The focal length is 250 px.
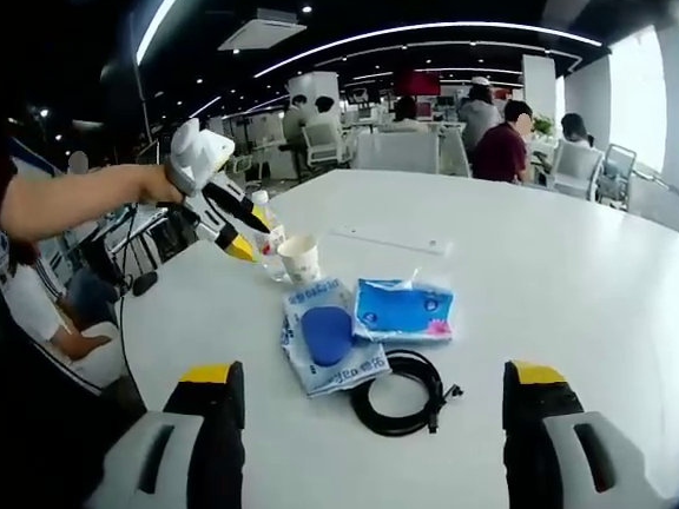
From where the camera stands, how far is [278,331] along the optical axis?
38.8 centimetres

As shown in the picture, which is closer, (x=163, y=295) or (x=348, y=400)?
(x=348, y=400)

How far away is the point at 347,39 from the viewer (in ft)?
11.125

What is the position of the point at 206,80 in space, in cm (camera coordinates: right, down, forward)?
(-315.4, -388.2, 403.6)

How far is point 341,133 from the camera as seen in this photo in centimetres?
315.5

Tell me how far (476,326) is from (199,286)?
0.587 metres

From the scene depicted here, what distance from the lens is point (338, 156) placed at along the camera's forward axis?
3085mm

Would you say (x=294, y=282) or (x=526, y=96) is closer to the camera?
(x=294, y=282)

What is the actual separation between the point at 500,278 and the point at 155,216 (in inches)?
40.56

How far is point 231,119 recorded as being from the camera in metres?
5.023

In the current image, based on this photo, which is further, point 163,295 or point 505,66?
point 505,66

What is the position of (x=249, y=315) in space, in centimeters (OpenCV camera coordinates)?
(-16.9, 11.2, 43.3)

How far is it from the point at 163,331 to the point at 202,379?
0.486 m

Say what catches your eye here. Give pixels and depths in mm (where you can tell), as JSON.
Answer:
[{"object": "paper cup", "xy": [301, 257], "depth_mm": 425}, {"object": "black coiled cable", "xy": [401, 394]}]

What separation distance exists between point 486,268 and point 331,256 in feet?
1.084

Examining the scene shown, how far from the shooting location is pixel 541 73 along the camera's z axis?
2.673m

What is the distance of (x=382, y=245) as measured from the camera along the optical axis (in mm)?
562

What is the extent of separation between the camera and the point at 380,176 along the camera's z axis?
108.2cm
